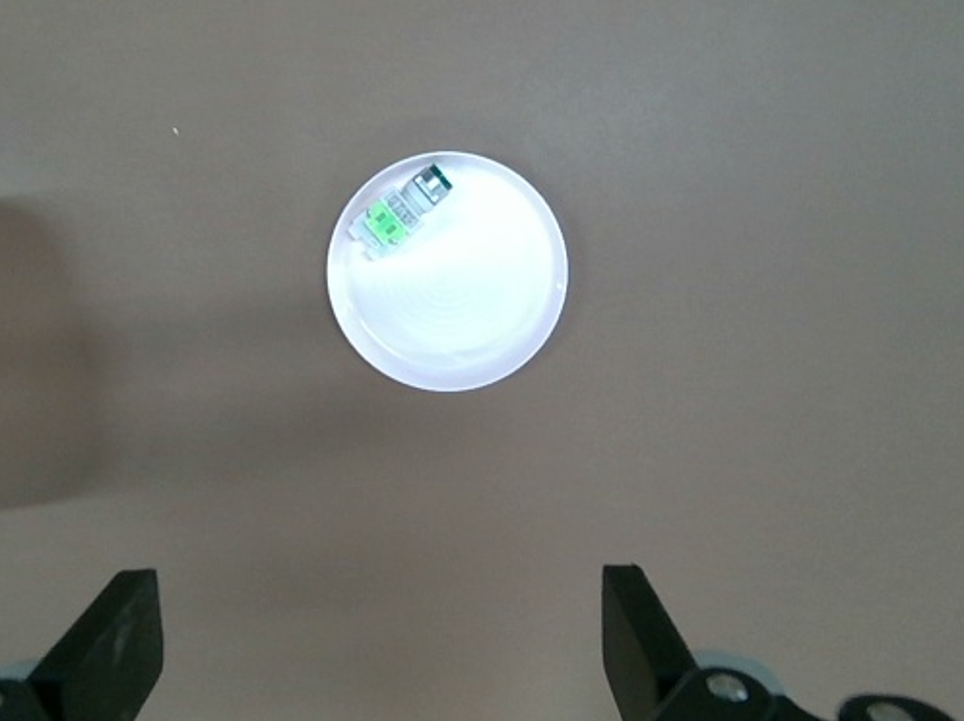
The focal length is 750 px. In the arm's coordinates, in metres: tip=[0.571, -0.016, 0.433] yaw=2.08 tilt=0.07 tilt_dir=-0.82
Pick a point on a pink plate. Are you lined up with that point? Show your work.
Pink plate: pixel (468, 316)
Going straight down, the gripper lands at: (447, 312)
Error right in the image ≈ 0.017 m
Error up in the image ≈ -0.005 m
Image right, in the arm's axes = (cos(yaw), sin(yaw)) = (cos(2.08), sin(2.08)) = (-0.487, 0.873)
Image up, in the arm's axes = (-sin(yaw), cos(yaw)) = (-0.873, -0.487)
Move = error right × image right + error up × image up = 0.017 × (-0.487, 0.873) + (-0.005) × (-0.873, -0.487) = (-0.004, 0.017) m
Goal = tip + move = (0.571, -0.016) + (-0.004, 0.017) = (0.567, 0.001) m
Distance to move = √((-0.004)² + 0.017²) = 0.017 m
Lined up (within 0.02 m)? 0.017 < 0.02, so yes
